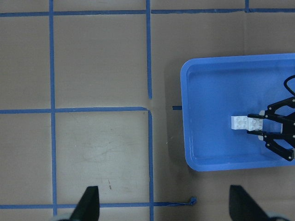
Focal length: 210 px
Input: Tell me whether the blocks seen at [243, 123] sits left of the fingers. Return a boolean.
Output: False
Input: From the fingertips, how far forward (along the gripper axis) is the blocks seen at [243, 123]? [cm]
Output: Approximately 35.7 centimetres
